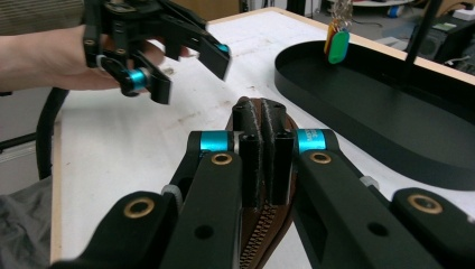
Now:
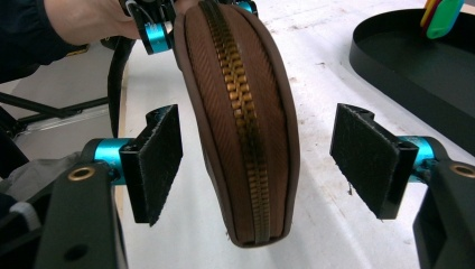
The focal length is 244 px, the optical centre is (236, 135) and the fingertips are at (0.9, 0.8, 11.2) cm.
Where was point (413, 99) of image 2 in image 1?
[323, 112]
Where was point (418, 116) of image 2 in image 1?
[329, 126]
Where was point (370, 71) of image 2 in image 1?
[290, 91]
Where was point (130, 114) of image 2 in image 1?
[66, 147]
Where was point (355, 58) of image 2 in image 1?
[278, 81]
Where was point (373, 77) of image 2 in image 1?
[293, 97]
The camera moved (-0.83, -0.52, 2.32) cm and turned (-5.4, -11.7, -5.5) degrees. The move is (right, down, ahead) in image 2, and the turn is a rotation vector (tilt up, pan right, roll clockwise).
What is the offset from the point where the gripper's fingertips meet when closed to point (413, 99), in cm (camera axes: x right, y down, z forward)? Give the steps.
Same point in image 1: (323, 112)
Lens distortion: small, but there's too little parallax to triangulate reliably
Depth ≈ 22.6 cm
Right of the camera ≈ 16.6 cm
Down from the camera ≈ -3.4 cm
From the fingertips = (right, down, depth) − fingertips = (16.6, -3.4, 22.6) − (0.9, 0.8, 11.2) = (15.7, -4.2, 11.4) cm
Between the fingers? no
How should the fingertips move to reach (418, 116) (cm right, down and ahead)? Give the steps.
Same point in image 1: (329, 126)
Lens distortion: small, but there's too little parallax to triangulate reliably
Depth ≈ 22.7 cm
Right of the camera ≈ 17.1 cm
Down from the camera ≈ -1.8 cm
From the fingertips = (right, down, depth) − fingertips = (17.1, -1.8, 22.7) − (0.9, 0.8, 11.2) = (16.2, -2.6, 11.5) cm
Between the fingers? no
